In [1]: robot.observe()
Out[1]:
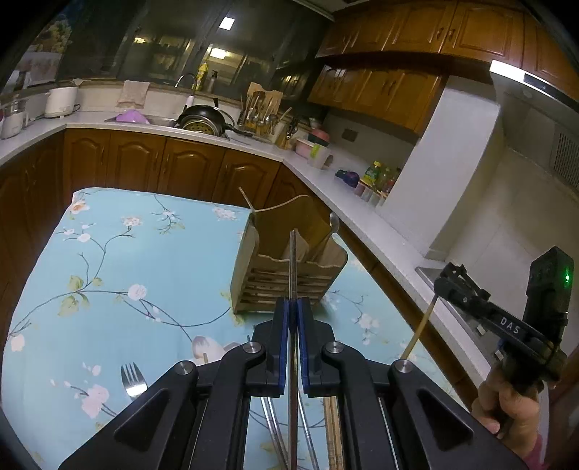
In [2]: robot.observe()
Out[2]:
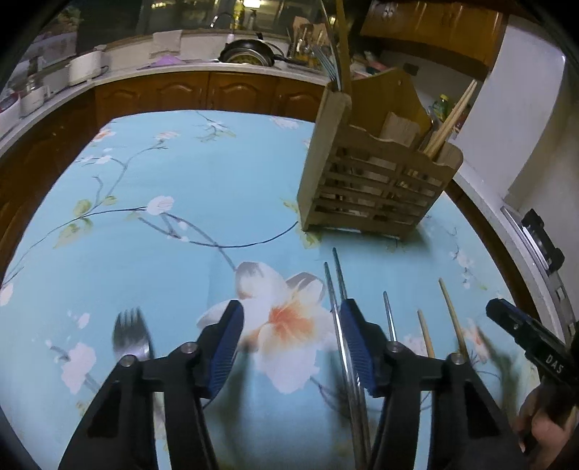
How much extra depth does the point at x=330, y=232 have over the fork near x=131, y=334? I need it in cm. Approx. 11.8cm.
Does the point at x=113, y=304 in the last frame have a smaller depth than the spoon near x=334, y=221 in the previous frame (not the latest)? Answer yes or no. Yes.
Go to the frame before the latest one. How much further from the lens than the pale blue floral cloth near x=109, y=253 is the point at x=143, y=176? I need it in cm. Approx. 73.7cm.
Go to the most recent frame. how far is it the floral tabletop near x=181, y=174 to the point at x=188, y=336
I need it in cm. Approx. 19.9cm.
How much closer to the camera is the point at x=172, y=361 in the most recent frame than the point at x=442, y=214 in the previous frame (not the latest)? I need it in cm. 70.5cm.
